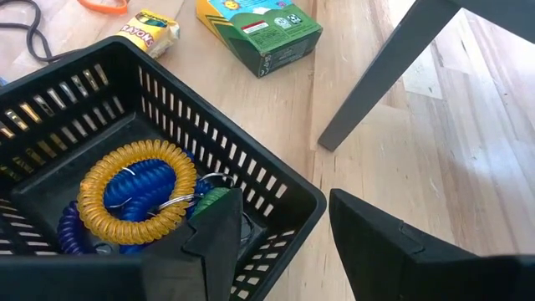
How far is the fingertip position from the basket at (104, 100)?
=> 14 cm.
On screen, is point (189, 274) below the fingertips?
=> Yes.
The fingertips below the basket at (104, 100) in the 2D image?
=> Yes.
